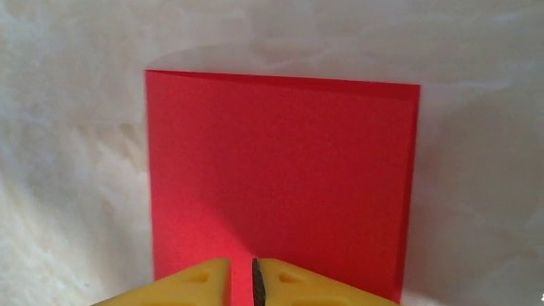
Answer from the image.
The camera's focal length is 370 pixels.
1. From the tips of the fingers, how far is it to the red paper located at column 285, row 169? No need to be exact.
I estimate 3 cm.
